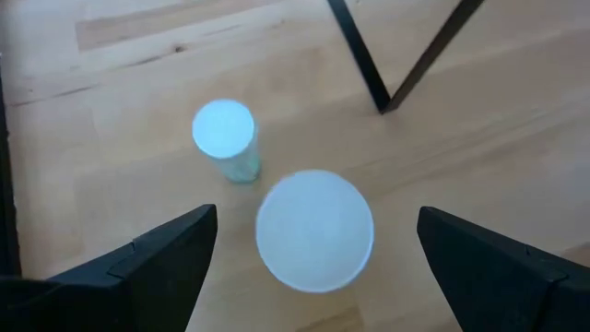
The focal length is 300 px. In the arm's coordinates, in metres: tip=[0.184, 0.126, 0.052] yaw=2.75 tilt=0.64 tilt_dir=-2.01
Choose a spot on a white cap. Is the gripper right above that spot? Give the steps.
White cap: at (224, 127)
Where the gripper would land: (309, 235)
Offset right in the picture ~ -0.042 m
Offset up in the picture ~ 0.042 m
Picture right, in the arm's axes = (cos(yaw), sin(yaw)) = (cos(2.75), sin(2.75)) = (-0.924, 0.382)
Picture up, in the arm's axes = (-sin(yaw), cos(yaw)) = (-0.382, -0.924)
Move = offset right * picture right + offset up * picture up = -0.042 * (-0.924, 0.382) + 0.042 * (-0.382, -0.924) = (0.023, -0.055) m
Target = tip + move = (0.184, 0.126) + (0.023, -0.055) = (0.207, 0.071) m
Distance to move = sqrt(0.023**2 + (-0.055)**2) = 0.060 m
Lined up (within 0.02 m)? 0.060 >= 0.02, so no
